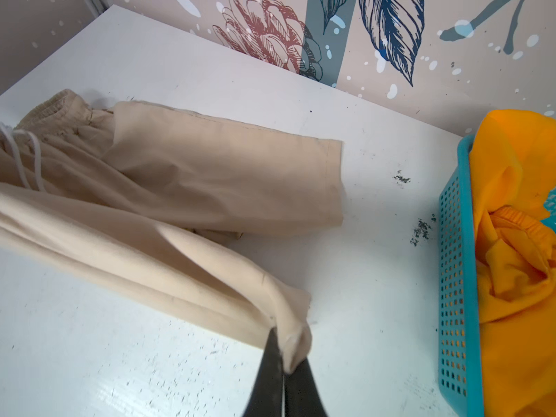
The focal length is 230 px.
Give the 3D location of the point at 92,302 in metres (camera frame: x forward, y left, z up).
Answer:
(0.337, 0.259, -0.123)

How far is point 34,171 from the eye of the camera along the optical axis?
0.358 meters

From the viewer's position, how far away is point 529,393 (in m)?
0.201

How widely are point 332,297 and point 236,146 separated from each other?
28.6 cm

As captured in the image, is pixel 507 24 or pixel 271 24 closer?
pixel 507 24

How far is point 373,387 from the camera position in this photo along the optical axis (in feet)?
0.979

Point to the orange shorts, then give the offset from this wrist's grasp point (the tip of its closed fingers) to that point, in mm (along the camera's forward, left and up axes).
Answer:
[530,288], offset (115, -233, -21)

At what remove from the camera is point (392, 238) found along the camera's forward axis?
368 mm

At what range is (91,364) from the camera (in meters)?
0.311

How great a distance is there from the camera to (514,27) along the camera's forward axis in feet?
1.022

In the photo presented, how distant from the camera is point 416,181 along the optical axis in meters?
0.406

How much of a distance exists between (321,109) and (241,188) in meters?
0.228

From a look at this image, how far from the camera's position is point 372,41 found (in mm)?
407

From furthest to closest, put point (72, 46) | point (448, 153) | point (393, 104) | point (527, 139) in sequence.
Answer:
point (72, 46), point (393, 104), point (448, 153), point (527, 139)

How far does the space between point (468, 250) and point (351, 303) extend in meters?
0.157

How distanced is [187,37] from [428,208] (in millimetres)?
616

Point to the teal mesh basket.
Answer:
[458, 253]

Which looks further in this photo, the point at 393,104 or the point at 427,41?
the point at 393,104

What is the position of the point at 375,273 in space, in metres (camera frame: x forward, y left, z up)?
(0.350, -0.148, -0.091)
